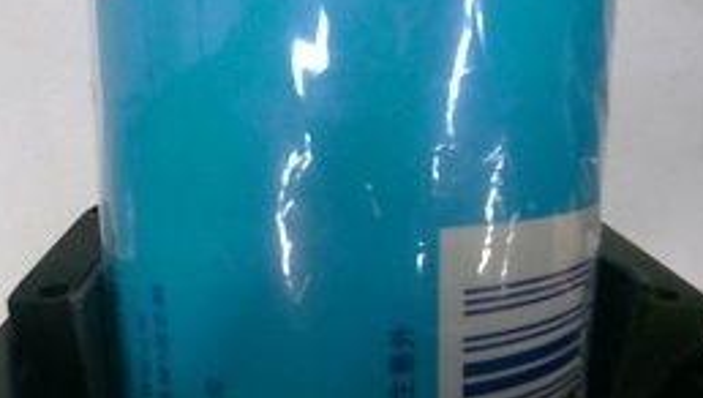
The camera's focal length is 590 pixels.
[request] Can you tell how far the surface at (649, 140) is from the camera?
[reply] 232 mm
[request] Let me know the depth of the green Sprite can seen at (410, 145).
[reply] Not in this picture
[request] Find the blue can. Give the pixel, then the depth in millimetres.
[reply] (344, 265), 62 mm
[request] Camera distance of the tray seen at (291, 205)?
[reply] Tray not found
